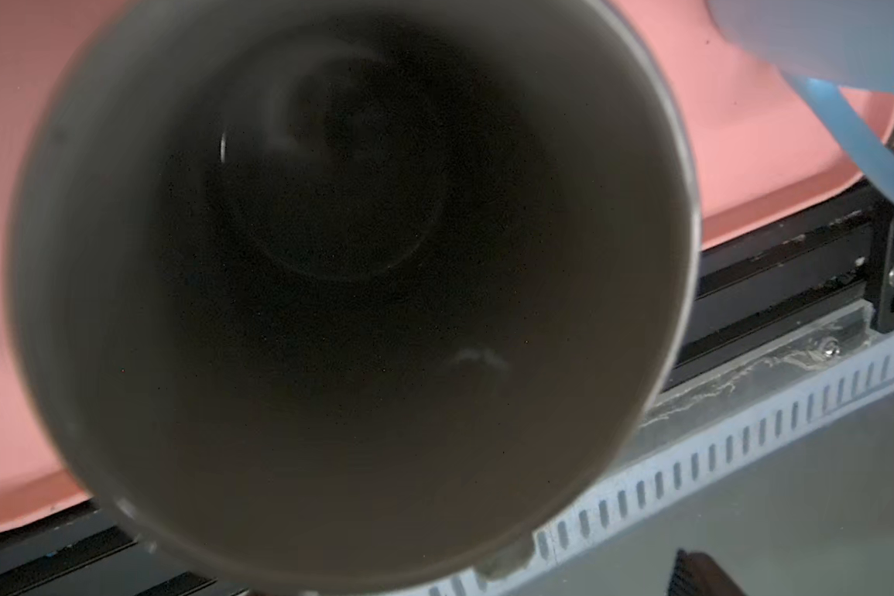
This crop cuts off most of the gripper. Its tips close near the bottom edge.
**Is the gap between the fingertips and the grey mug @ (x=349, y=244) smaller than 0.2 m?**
yep

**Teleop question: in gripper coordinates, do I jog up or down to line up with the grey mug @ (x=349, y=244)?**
up

